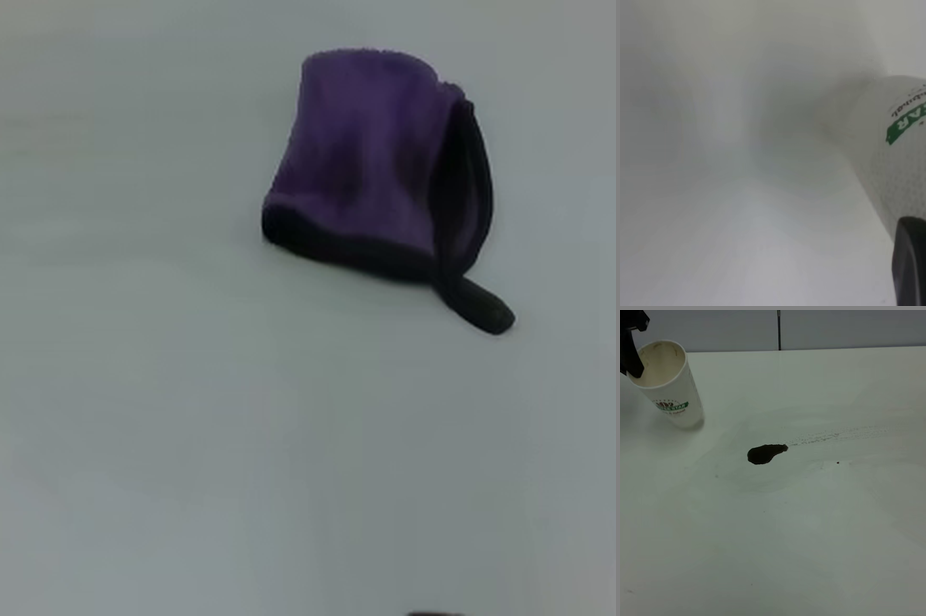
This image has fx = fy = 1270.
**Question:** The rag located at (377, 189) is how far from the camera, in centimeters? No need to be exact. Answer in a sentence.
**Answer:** The estimated depth of the rag located at (377, 189) from the camera is 59 cm.

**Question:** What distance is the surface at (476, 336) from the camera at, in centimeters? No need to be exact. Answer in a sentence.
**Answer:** From the look of it, the surface at (476, 336) is 57 cm from the camera.

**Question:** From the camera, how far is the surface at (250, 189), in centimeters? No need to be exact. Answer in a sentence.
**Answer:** The surface at (250, 189) has a depth from the camera of 62 cm.

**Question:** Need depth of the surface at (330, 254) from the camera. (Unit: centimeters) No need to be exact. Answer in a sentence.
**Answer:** In this image, the depth of the surface at (330, 254) is roughly 59 cm.

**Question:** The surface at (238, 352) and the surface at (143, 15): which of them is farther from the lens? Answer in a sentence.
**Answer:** Between the surface at (238, 352) and the surface at (143, 15), the greater distance from the camera belongs to the surface at (143, 15).

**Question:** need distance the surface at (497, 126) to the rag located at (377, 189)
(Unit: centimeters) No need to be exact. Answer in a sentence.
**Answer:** The rag located at (377, 189) lies at a distance from the surface at (497, 126) of about 9 cm.

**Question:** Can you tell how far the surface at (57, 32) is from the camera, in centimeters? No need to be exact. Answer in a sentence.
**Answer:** Relative to the camera, the surface at (57, 32) sits at a depth of 67 cm.

